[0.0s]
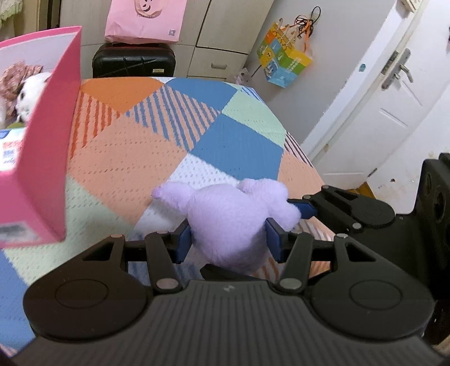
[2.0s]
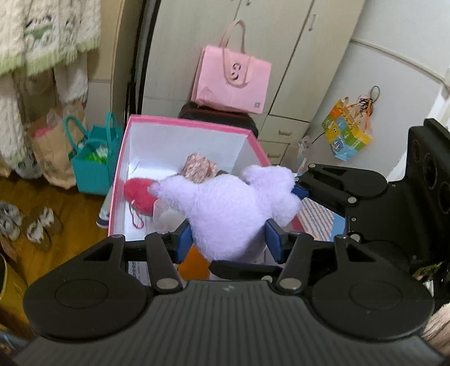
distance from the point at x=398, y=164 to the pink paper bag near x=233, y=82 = 83.4 centimeters
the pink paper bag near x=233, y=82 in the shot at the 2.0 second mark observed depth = 85.1 centimeters
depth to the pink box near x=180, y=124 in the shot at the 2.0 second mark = 32.0 centimeters
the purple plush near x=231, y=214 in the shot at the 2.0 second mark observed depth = 14.0 centimeters
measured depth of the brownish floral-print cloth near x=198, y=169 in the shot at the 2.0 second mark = 29.5 centimeters
